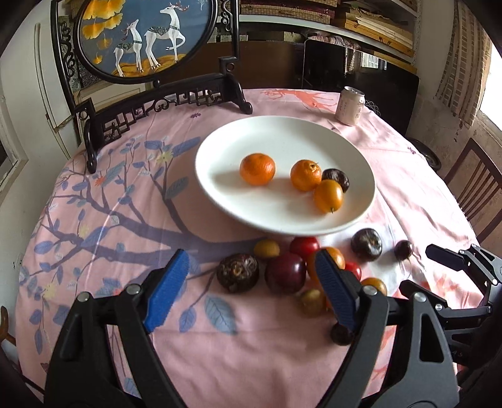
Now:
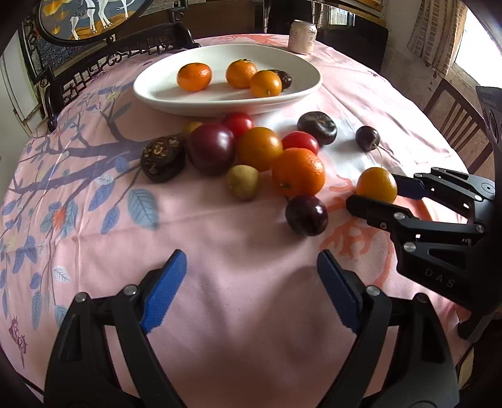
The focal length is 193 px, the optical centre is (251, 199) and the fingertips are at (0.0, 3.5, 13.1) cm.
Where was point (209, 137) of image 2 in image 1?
[285, 267]
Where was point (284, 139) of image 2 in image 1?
[344, 269]
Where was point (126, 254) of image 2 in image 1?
[206, 351]
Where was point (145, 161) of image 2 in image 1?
[225, 278]
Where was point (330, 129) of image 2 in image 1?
[377, 248]
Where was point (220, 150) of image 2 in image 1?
[294, 279]
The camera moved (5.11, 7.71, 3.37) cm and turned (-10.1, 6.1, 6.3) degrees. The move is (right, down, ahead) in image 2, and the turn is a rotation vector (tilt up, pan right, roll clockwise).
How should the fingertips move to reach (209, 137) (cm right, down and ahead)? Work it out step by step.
Same point in image 1: (285, 267)
Lens distortion: too large to triangulate
Depth by eye ~ 13.5 cm
Right of the camera ~ -3.0 cm
Down from the camera ~ -4.6 cm
From the fingertips = (right, down, depth) - fingertips = (-3.0, -4.6, 13.5) - (0.0, 3.5, 13.1) = (-3.0, -8.1, 0.4) cm
Would the fingertips close on that exact spot? no
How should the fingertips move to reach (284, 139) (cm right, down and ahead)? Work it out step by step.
Same point in image 1: (344, 269)
Lens distortion: too large to triangulate
Depth by eye ~ 15.5 cm
Right of the camera ~ 2.8 cm
Down from the camera ~ -5.0 cm
From the fingertips = (right, down, depth) - fingertips = (2.8, -5.0, 15.5) - (0.0, 3.5, 13.1) = (2.8, -8.5, 2.4) cm
Would the fingertips close on that exact spot? no
